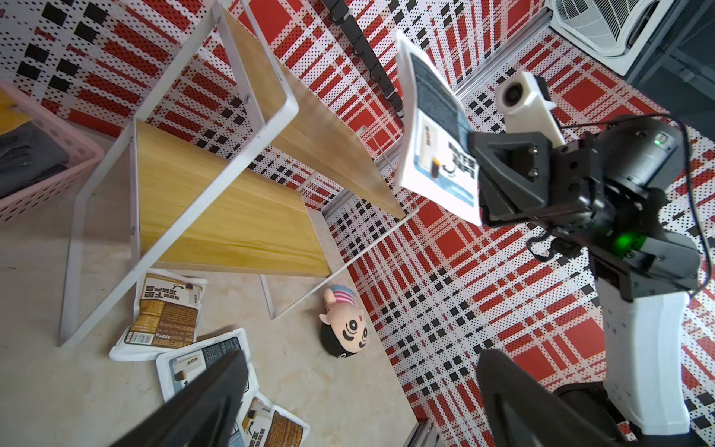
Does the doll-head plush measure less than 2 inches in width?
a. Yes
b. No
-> b. No
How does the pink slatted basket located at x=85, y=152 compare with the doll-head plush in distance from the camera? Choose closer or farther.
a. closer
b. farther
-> a. closer
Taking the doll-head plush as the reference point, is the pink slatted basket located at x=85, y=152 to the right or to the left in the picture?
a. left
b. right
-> a. left
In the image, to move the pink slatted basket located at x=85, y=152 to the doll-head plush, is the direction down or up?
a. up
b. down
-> b. down
